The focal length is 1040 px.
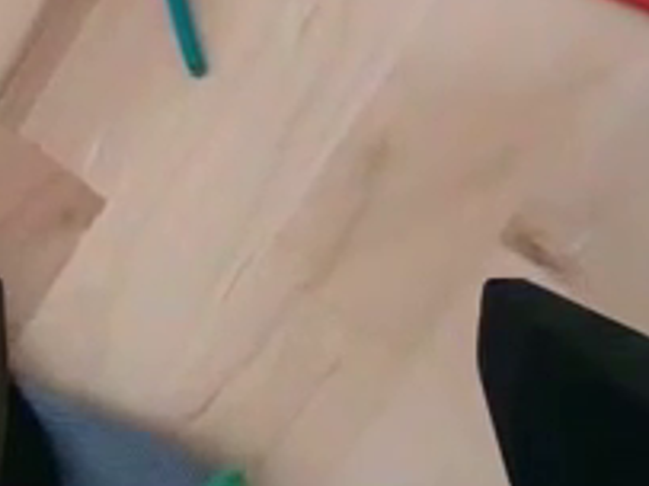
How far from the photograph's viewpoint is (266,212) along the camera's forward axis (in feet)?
0.870

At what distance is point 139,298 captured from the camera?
0.891 feet

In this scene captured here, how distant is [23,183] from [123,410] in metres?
0.068

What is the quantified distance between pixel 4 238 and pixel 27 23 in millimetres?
61

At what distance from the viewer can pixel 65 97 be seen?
277 mm

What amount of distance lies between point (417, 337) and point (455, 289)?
0.015 meters

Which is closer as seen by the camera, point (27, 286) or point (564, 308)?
point (564, 308)

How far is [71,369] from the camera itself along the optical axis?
27.5cm

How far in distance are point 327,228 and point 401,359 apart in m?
0.036

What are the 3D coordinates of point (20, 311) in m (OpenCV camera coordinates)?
(-0.084, 0.019, 0.278)

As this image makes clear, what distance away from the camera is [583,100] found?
9.89 inches

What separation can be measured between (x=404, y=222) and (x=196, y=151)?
0.056m

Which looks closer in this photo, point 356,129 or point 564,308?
point 564,308

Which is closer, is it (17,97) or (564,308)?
(564,308)

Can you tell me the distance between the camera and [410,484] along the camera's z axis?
0.844 ft

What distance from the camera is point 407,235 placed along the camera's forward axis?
0.847ft

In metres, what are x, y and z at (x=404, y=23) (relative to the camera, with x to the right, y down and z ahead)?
(0.019, -0.054, 0.259)

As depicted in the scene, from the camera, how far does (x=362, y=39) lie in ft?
0.857

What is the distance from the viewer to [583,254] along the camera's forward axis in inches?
9.87

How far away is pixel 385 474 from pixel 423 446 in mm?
12

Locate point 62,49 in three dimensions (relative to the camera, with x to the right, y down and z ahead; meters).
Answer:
(-0.073, -0.053, 0.277)
